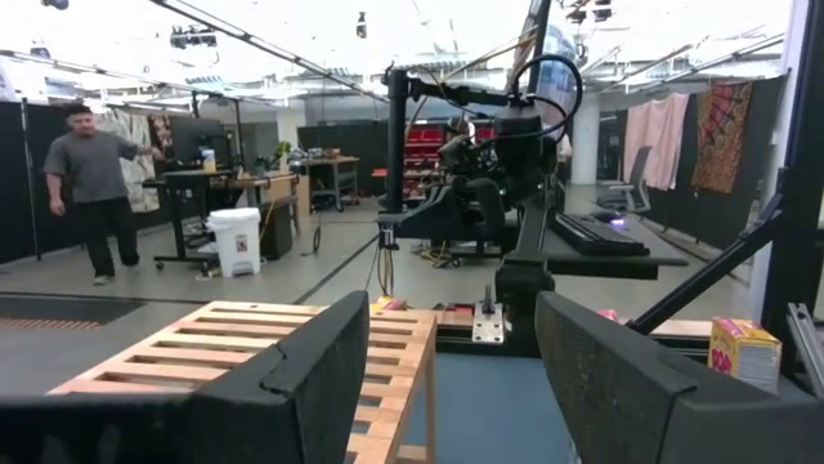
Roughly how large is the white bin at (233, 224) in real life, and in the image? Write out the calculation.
True size ≈ 59.5 cm
Edge pixels: (232, 209), (238, 273)
Apparent size = √((238 − 232)² + (273 − 209)²) = 64 px
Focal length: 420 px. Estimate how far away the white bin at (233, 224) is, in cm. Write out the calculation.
Depth = focal length × true size / apparent size = 420 × 59.5 / 64 = 390.5 cm
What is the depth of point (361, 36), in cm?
482.0
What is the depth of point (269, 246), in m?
4.42
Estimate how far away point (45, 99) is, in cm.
457.3
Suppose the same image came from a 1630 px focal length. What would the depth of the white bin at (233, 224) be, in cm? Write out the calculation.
Depth = focal length × true size / apparent size = 1630 × 59.5 / 64 = 1515.4 cm
